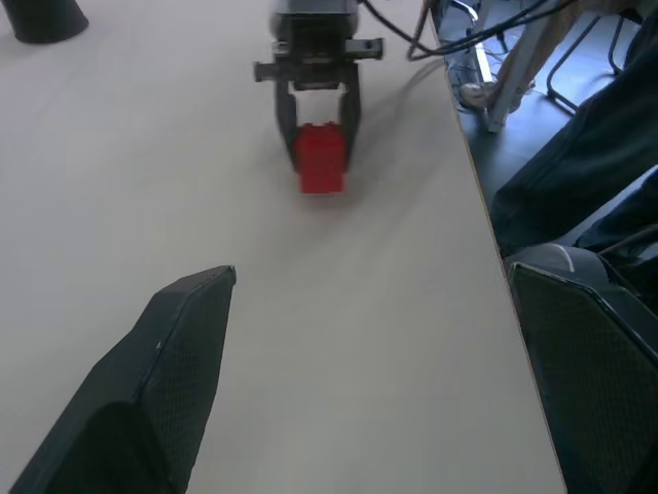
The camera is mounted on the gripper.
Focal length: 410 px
Say how far the surface at [162, 327] is from the surface at [341, 111]. Measure in m.
0.255 meters
Tell me how far into the scene the surface at [323, 80] sits, measured from the camera. Measure in m.
0.285 meters
How far does the surface at [323, 80] sit from the surface at [541, 332] (m)?
0.245 meters
Between the surface at [638, 472] and the surface at [638, 423], what's the distance (m)?
0.007 meters
Say the depth of the surface at [162, 327]. Measure in m.
0.067 meters
How much distance separates the camera from the surface at [341, 111] (m)?
0.293 meters
Is the surface at [638, 472] nearer to the camera than the surface at [467, 200], or the other way round?
the surface at [638, 472]
what is distance of the surface at [638, 423] to the camera
Measure in m.
0.062 meters
